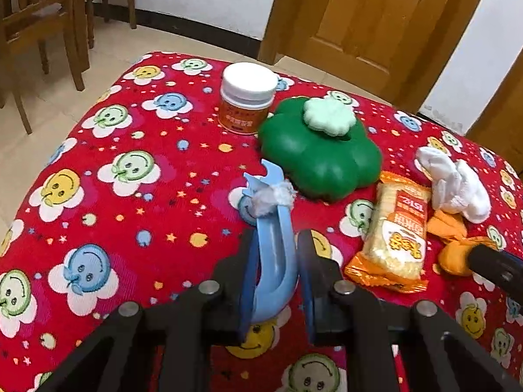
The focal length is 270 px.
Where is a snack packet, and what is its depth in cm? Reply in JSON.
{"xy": [391, 258], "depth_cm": 13.5}
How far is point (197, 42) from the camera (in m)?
1.506
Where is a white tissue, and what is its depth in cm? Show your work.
Pixel: (277, 195)
Opposite edges: (251, 205), (295, 192)
Span in pixels = √((295 - 251)² + (205 - 192)²) = 46 px
Real span ≈ 2.2 cm
Depth = focal length · real span / span in pixels = 270 · 2.2 / 46 = 12.9 cm
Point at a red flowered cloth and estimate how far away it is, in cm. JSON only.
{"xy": [130, 213], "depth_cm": 13.1}
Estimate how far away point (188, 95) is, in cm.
21.7
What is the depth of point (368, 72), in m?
1.527
